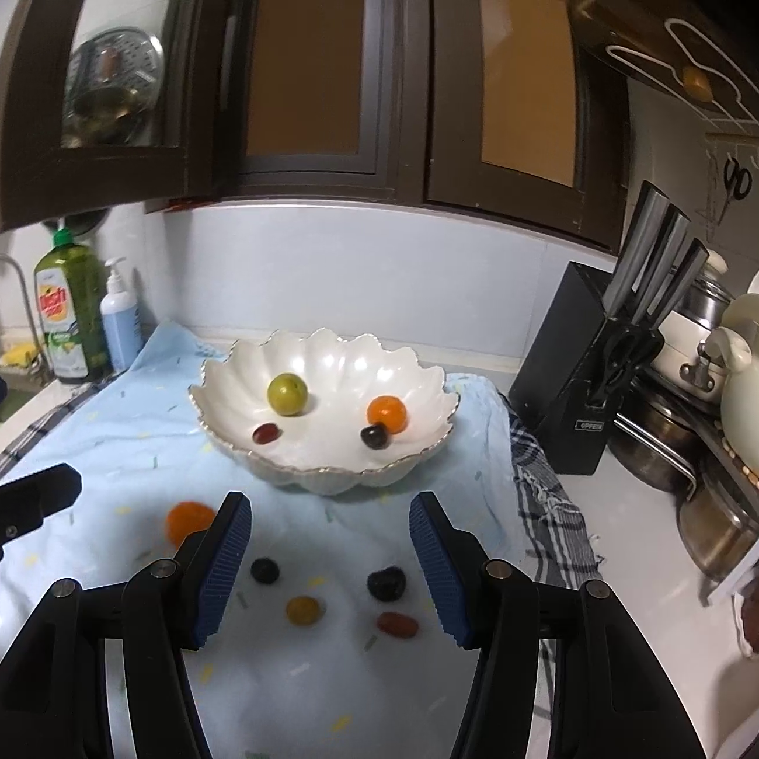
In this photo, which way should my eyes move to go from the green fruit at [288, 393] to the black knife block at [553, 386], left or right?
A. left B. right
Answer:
B.
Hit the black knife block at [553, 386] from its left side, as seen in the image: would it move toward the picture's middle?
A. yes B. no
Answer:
B.
